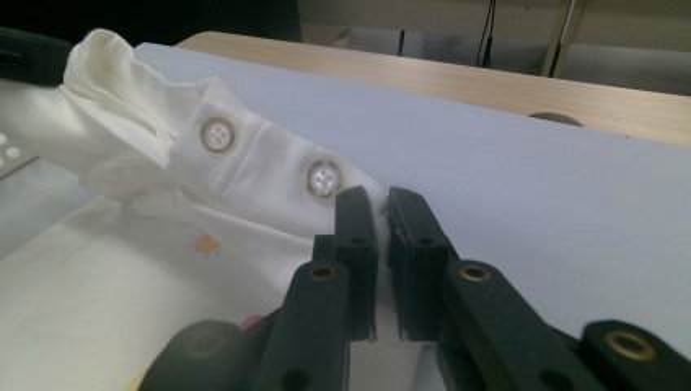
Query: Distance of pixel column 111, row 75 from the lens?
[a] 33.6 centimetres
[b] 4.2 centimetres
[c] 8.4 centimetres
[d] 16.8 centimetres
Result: d
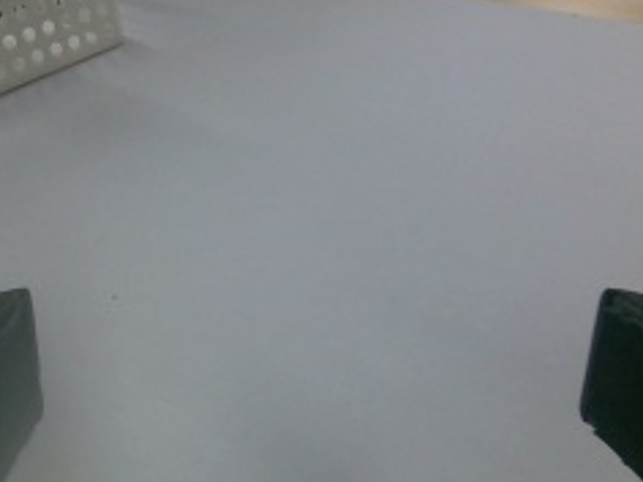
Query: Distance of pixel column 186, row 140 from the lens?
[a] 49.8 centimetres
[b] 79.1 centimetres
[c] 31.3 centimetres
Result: c
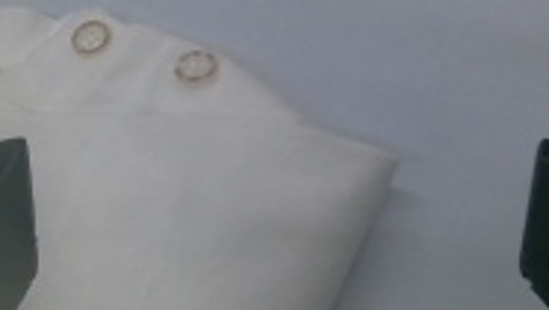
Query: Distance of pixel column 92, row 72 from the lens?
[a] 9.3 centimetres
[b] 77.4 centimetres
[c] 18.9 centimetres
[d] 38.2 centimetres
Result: c
